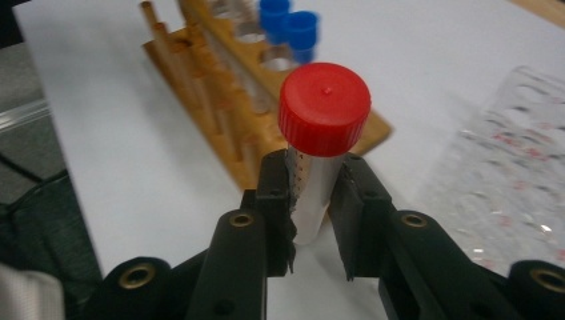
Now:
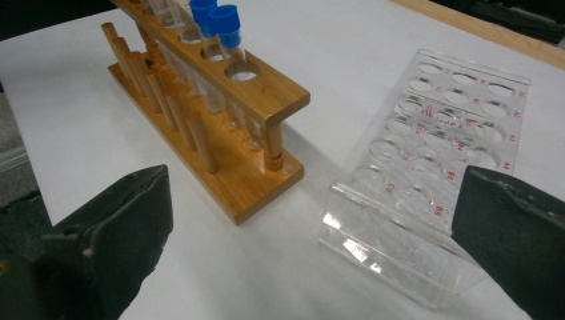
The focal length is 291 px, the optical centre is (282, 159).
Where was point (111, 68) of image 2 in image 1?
[146, 46]
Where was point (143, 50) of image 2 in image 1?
[179, 27]
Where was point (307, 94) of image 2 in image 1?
[389, 130]
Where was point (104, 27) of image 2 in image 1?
[143, 6]
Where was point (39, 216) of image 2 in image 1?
[71, 203]
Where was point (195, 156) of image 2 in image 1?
[239, 167]
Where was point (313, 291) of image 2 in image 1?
out of view
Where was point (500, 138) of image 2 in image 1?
out of view
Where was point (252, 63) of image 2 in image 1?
hidden
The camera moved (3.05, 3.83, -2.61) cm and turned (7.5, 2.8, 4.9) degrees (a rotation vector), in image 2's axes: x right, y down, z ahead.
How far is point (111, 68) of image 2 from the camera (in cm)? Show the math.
Same point in image 1: (146, 46)
Lens distortion: small
With the camera's turn undone = (146, 46) rotated by (-7.5, -2.8, -4.9) degrees = (126, 98)
Shift in y = 98 − 68 = 30 px
Pixels from centre = 98 − 159 = -61 px
Depth = (focal length × move down − pixels from centre × move ahead) / shift = (291 × 3.83 − (-61) × (-2.61)) / 30 = (1114.53 − 159.21) / 30 = 955.32 / 30 = 31.8 cm
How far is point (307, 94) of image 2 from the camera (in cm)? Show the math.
Same point in image 1: (389, 130)
Lens distortion: small
With the camera's turn undone = (389, 130) rotated by (-7.5, -2.8, -4.9) degrees = (371, 160)
Shift in y = 160 − 94 = 66 px
Pixels from centre = 160 − 159 = 1 px
Depth = (focal length × move down − pixels from centre × move ahead) / shift = (291 × 3.83 − 1 × (-2.61)) / 66 = (1114.53 − (-2.61)) / 66 = 1117.14 / 66 = 16.9 cm
